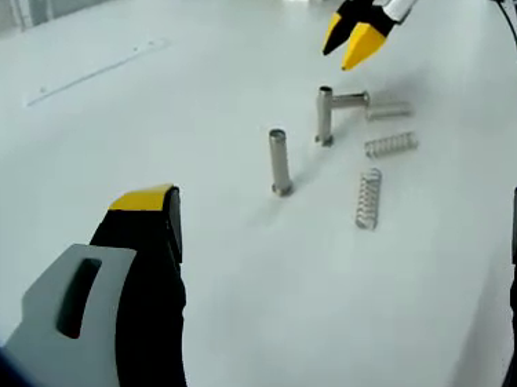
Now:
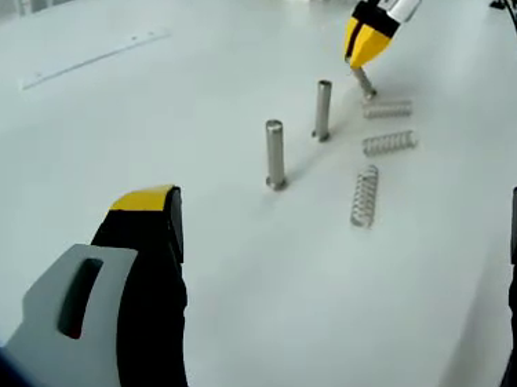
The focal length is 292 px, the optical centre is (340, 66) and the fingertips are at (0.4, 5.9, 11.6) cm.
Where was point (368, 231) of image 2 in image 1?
[372, 233]
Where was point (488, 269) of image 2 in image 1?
[492, 269]
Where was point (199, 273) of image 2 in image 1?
[204, 282]
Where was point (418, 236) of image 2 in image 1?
[421, 236]
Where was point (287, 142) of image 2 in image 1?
[290, 149]
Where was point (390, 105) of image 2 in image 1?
[391, 106]
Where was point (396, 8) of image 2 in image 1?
[391, 6]
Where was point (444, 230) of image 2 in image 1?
[447, 230]
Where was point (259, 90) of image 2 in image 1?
[260, 93]
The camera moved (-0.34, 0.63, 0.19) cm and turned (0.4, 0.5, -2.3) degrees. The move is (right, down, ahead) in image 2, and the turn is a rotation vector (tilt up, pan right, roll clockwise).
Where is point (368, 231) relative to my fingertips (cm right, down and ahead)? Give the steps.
Same point in image 1: (372, 233)
Lens distortion: too large to triangulate
Depth: about 17.6 cm
Right of the camera: about 1.9 cm
Down from the camera: about 11.2 cm
From the fingertips = (right, down, depth) - fingertips = (1.9, 11.2, 17.6) - (0.4, 5.9, 11.6) = (1.5, 5.3, 6.0) cm
If I closed now, would that point be between the fingertips? no
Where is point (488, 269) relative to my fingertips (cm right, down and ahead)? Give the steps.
Same point in image 1: (492, 269)
Lens distortion: too large to triangulate
Depth: about 14.3 cm
Right of the camera: about 10.1 cm
Down from the camera: about 13.8 cm
From the fingertips = (right, down, depth) - fingertips = (10.1, 13.8, 14.3) - (0.4, 5.9, 11.6) = (9.7, 7.9, 2.7) cm
If I closed now, would that point be between the fingertips? no
